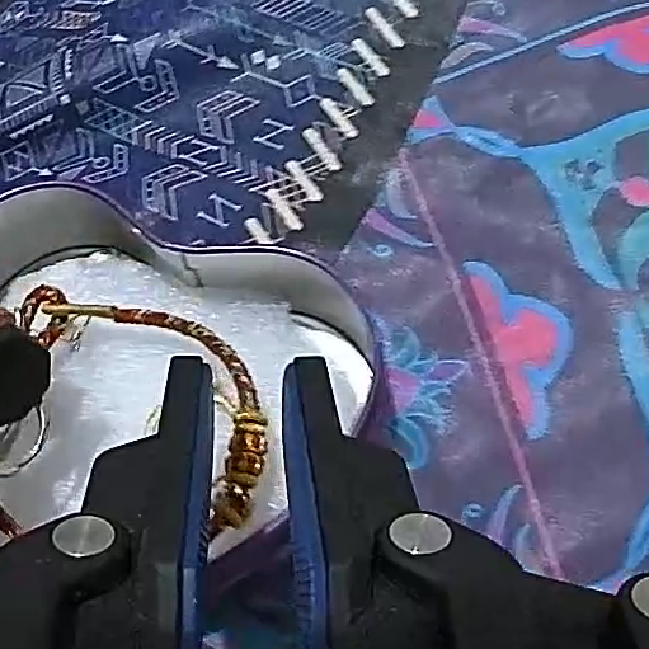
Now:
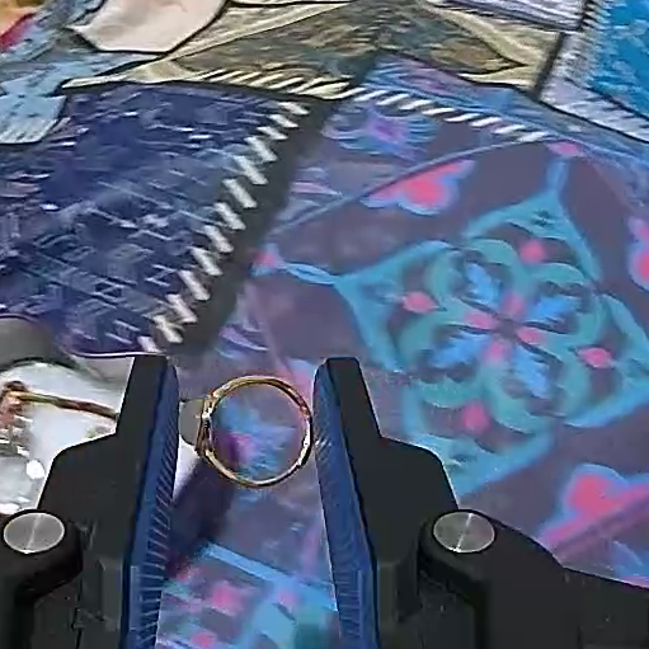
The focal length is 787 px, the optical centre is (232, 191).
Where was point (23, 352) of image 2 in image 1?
[76, 236]
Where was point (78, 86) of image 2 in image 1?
out of view
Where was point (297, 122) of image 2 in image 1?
out of view
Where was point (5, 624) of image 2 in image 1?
on the gripper
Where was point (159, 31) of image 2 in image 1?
out of view
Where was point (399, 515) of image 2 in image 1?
on the gripper
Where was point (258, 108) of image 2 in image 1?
out of view
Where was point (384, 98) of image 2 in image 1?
out of view
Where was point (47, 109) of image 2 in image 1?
out of view
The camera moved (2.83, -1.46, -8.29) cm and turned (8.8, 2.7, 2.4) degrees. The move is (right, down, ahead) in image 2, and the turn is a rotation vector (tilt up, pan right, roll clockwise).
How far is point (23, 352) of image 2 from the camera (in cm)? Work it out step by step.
In image 1: (76, 236)
Lens distortion: too large to triangulate
Estimated depth ≈ 25.7 cm
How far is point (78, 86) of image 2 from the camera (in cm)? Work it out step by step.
In image 1: out of view, so can't triangulate
Estimated depth ≈ 40.5 cm
